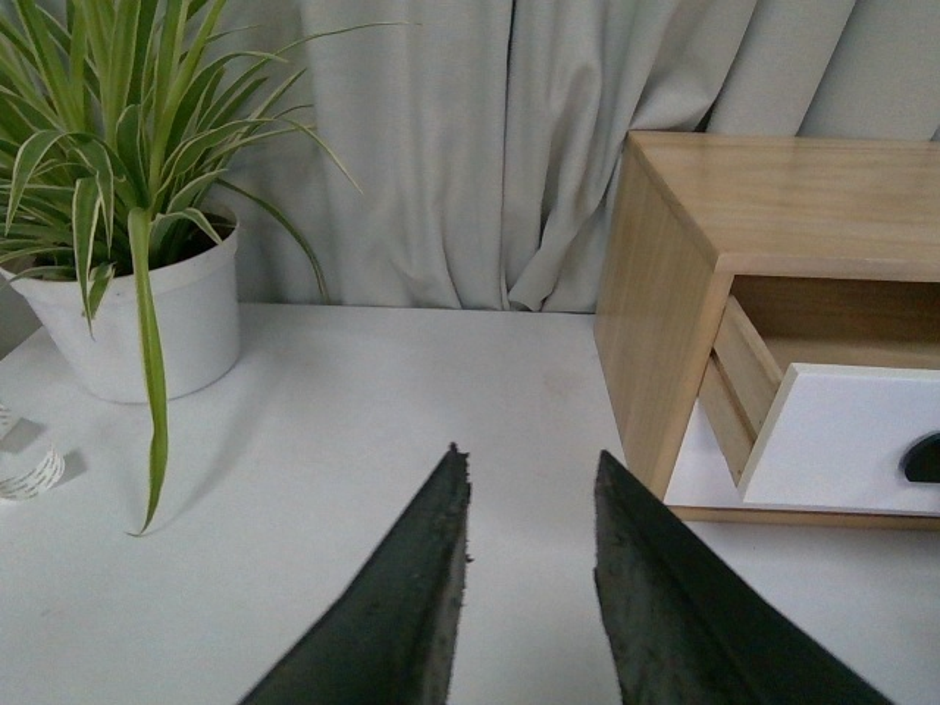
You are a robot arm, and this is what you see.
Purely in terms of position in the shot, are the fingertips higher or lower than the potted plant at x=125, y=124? Lower.
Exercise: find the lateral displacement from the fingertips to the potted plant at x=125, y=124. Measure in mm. 218 mm to the left.
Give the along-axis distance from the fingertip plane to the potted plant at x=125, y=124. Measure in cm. Around 30.2 cm.
